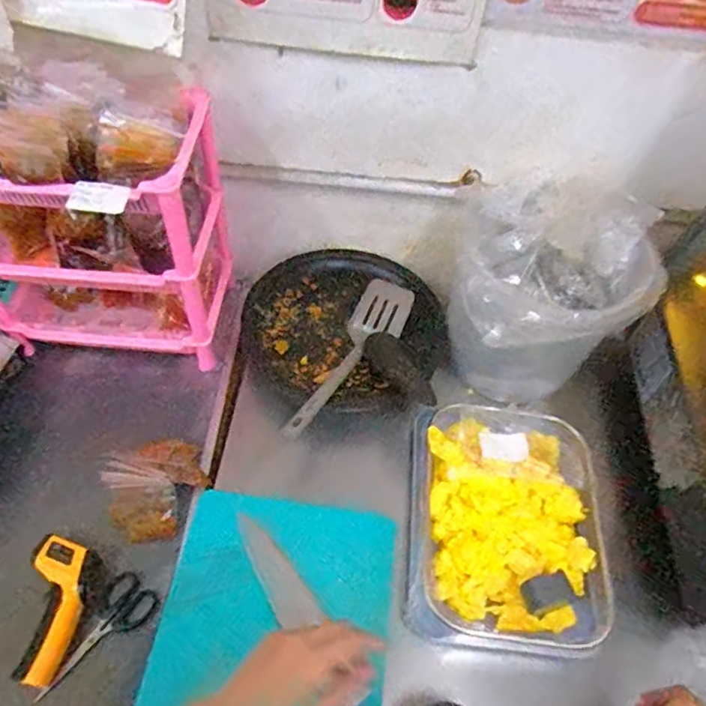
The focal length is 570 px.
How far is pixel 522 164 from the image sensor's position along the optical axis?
73.8 cm

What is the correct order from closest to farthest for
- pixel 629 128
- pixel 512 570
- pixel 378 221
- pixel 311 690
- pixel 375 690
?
pixel 311 690
pixel 375 690
pixel 512 570
pixel 629 128
pixel 378 221

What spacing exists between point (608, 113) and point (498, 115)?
0.432 feet

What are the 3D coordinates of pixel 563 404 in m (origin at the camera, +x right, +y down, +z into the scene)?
(0.328, 0.080, 0.889)

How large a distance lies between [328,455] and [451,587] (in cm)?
23.3

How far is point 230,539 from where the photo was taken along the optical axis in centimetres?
65.9

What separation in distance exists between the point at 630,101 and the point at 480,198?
202 millimetres

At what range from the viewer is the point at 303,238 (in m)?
0.888

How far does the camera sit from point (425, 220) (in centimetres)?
83.9

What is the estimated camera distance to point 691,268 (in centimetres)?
71.2

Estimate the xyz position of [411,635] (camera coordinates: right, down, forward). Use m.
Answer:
(0.063, 0.300, 0.608)

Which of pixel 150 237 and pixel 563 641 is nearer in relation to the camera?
pixel 563 641

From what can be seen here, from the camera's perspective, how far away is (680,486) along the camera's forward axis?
661mm

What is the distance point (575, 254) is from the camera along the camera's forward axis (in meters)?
0.697

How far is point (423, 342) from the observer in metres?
0.817

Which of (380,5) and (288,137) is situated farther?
(288,137)

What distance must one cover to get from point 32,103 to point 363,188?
40.8 cm

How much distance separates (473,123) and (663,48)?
218 mm

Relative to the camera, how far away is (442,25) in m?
0.637

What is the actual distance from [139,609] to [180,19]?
2.056 feet

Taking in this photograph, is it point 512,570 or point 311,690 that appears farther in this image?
point 512,570

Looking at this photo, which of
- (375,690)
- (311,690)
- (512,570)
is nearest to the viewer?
(311,690)

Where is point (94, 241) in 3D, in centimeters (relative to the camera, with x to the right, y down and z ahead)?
(-33.0, -14.2, 73.0)
